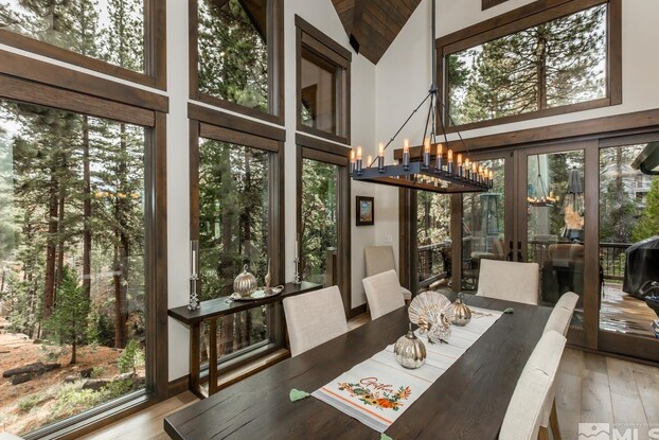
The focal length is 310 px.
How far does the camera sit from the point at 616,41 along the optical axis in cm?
334

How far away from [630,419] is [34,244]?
14.4ft

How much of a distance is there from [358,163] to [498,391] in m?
1.44

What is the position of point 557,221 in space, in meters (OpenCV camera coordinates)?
(2.72, 0.01, 3.76)

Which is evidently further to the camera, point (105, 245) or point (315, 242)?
point (315, 242)

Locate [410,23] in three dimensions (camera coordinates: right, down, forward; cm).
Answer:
(124, -300, 482)

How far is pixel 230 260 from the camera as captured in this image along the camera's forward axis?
320cm

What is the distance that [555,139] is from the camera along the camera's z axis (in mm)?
3667

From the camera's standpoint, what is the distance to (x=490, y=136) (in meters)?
4.05

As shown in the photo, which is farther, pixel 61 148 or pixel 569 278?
pixel 569 278

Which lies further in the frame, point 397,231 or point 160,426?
point 397,231

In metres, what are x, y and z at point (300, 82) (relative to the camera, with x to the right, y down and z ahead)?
(-0.36, -1.71, 3.90)

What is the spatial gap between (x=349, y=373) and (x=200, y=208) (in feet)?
6.80

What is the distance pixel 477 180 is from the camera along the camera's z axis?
99.8 inches

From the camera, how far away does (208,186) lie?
9.80ft

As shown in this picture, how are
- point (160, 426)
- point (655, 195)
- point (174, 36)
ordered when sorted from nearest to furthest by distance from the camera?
point (160, 426), point (174, 36), point (655, 195)

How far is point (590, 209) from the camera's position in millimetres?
3533

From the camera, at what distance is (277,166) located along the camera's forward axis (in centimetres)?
358

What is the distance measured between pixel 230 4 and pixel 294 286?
9.98ft

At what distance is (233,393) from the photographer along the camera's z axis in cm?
134

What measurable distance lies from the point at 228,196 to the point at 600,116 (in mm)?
4031

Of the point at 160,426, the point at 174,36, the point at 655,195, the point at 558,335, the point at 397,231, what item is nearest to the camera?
the point at 558,335

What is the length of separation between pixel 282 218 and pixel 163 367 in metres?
1.81
